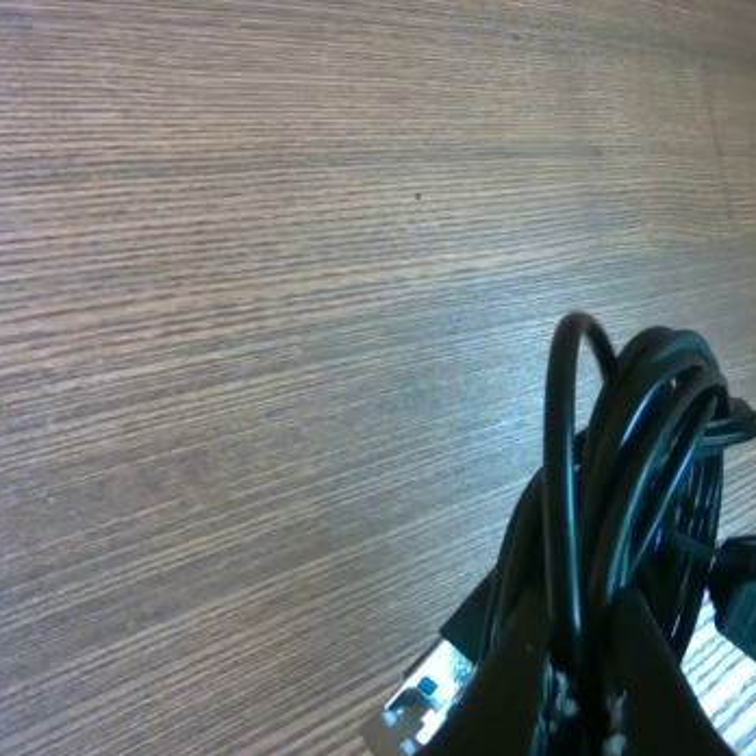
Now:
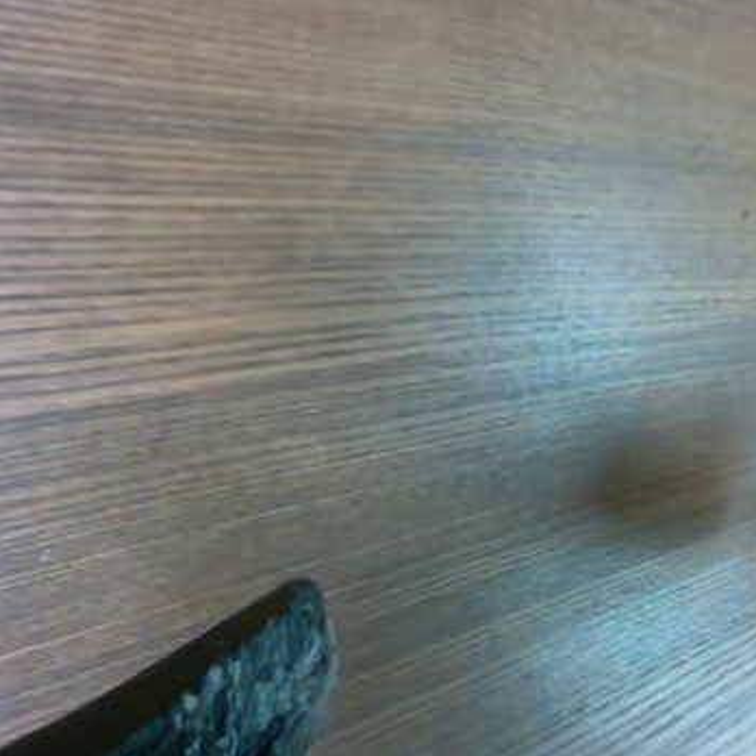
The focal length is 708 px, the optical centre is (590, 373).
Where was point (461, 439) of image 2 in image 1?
[93, 446]
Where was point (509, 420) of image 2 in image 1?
[152, 421]
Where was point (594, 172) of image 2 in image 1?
[209, 181]
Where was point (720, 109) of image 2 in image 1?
[360, 103]
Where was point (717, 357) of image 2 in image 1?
[416, 332]
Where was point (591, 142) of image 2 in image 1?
[200, 154]
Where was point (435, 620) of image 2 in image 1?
[98, 623]
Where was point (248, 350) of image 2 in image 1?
out of view
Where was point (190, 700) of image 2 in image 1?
on the gripper
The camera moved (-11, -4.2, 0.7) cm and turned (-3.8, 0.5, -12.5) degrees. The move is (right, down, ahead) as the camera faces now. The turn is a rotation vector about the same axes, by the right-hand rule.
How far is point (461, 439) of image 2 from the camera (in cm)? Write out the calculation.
Match in image 1: (93, 446)
Lens distortion: small
With the camera's turn undone = (93, 446) rotated by (3.8, -0.5, 12.5) degrees = (85, 289)
Parallax in x = 85 − 461 = -376 px
Pixels from centre = 85 − 590 = -505 px
Depth = (focal length × move right − pixels from centre × move ahead) ÷ parallax = (708 × (-11) − (-505) × 0.7) ÷ (-376) = (-7788 − (-353.5)) ÷ (-376) = -7434.5 ÷ (-376) = 19.8 cm
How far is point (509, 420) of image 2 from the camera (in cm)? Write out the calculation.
Match in image 1: (152, 421)
Lens distortion: small
With the camera's turn undone = (152, 421) rotated by (3.8, -0.5, 12.5) degrees = (148, 277)
Parallax in x = 148 − 509 = -361 px
Pixels from centre = 148 − 590 = -442 px
Depth = (focal length × move right − pixels from centre × move ahead) ÷ parallax = (708 × (-11) − (-442) × 0.7) ÷ (-361) = (-7788 − (-309.4)) ÷ (-361) = -7478.6 ÷ (-361) = 20.7 cm
